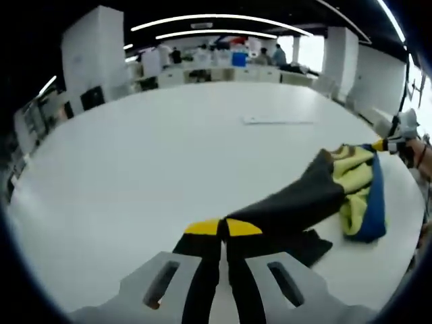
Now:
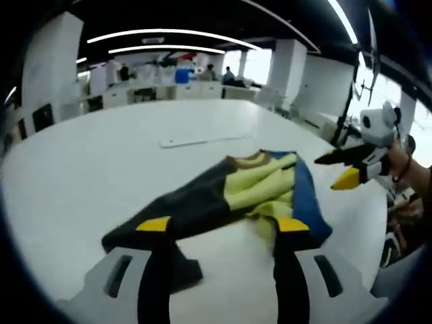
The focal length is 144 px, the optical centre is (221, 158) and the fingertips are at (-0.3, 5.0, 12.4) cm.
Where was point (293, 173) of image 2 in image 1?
[371, 169]
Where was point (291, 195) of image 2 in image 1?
[368, 191]
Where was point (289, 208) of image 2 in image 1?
[365, 203]
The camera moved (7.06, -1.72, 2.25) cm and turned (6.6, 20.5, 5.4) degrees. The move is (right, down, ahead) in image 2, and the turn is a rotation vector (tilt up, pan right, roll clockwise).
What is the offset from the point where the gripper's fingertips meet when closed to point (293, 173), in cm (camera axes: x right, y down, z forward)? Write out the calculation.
In image 1: (371, 169)
Lens distortion: too large to triangulate
Depth ≈ 26.4 cm
Right of the camera ≈ 14.6 cm
Down from the camera ≈ 3.0 cm
From the fingertips = (right, down, depth) − fingertips = (14.6, 3.0, 26.4) − (-0.3, 5.0, 12.4) = (14.9, -2.0, 14.0) cm
Between the fingers? no
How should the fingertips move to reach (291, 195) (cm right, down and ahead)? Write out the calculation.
In image 1: (368, 191)
Lens distortion: too large to triangulate
Depth ≈ 21.5 cm
Right of the camera ≈ 11.9 cm
Down from the camera ≈ 6.1 cm
From the fingertips = (right, down, depth) − fingertips = (11.9, 6.1, 21.5) − (-0.3, 5.0, 12.4) = (12.2, 1.1, 9.1) cm
Between the fingers? no
